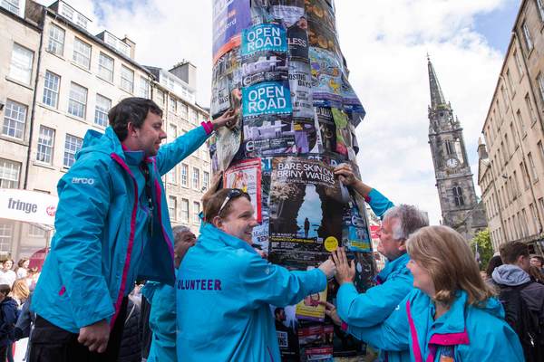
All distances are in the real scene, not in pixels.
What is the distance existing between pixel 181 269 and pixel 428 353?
1.46 metres

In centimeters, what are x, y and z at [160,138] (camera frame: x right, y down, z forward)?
(-73, -28, 230)

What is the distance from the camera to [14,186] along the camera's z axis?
1831cm

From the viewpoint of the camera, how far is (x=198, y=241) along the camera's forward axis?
2244 mm

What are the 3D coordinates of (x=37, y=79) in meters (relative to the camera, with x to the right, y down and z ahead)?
(-13.59, -5.92, 20.19)

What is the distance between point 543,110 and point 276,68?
77.0 ft

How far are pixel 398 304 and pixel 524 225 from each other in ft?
110

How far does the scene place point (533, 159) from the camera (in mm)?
22844

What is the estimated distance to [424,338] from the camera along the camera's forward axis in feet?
5.92

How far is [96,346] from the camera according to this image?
167cm

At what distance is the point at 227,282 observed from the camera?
191cm

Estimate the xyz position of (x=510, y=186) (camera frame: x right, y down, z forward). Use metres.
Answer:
(21.40, 0.53, 31.30)

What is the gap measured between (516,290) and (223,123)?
393cm

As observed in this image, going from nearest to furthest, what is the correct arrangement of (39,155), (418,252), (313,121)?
(418,252) → (313,121) → (39,155)

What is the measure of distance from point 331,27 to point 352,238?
1.98m

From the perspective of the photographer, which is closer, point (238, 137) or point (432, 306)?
point (432, 306)

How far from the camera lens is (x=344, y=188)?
267 cm

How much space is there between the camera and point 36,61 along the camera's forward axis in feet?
66.5

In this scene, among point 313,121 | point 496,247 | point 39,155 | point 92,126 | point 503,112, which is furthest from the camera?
point 496,247

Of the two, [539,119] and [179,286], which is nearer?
[179,286]

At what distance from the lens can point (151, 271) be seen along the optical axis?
235 cm

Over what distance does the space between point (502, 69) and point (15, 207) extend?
104 ft
